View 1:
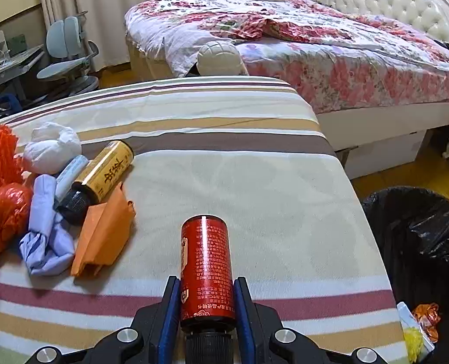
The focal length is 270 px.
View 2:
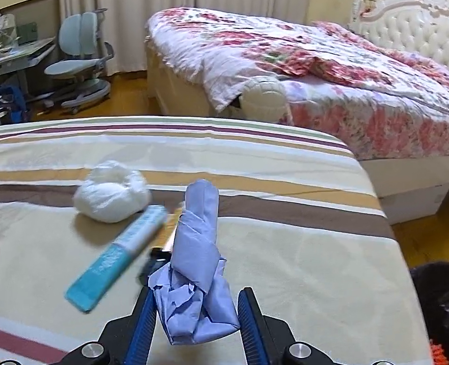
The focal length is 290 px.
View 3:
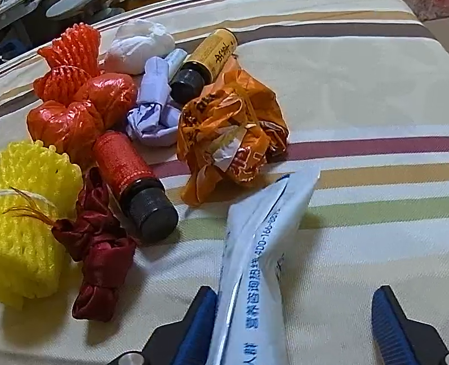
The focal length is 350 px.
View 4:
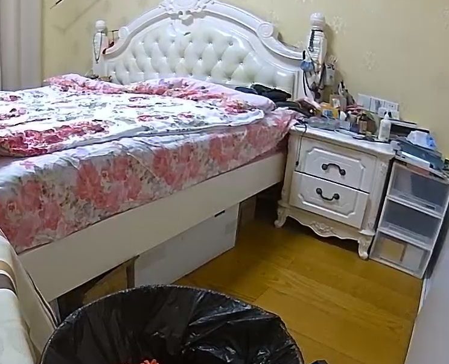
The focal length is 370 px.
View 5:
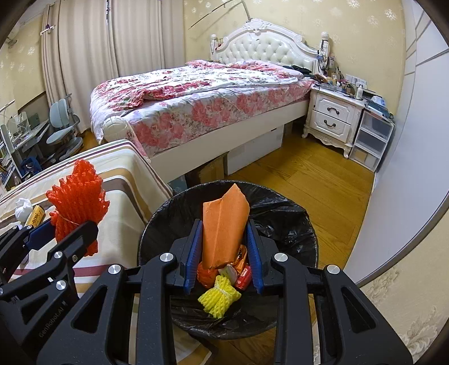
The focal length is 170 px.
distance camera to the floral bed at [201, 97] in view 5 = 27.9 inches
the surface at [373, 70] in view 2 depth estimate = 32.5 inches
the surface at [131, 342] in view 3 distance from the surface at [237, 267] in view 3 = 2.3 inches
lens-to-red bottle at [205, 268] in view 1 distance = 4.2 inches
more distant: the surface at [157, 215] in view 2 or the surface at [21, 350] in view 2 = The surface at [157, 215] in view 2
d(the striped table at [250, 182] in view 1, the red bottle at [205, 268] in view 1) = 3.6 inches
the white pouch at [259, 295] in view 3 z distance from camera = 3.9 inches
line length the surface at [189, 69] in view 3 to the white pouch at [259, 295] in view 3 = 6.5 inches
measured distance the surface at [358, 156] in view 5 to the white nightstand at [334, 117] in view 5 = 16.9 inches
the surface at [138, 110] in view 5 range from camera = 22.8 inches
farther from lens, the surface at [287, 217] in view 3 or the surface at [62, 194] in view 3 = The surface at [62, 194] in view 3
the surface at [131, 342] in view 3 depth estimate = 4.9 inches
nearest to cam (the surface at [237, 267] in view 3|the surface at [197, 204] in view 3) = The surface at [237, 267] in view 3
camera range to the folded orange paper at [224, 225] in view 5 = 4.2 inches
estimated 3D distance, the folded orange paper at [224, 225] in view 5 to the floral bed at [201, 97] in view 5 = 28.7 inches
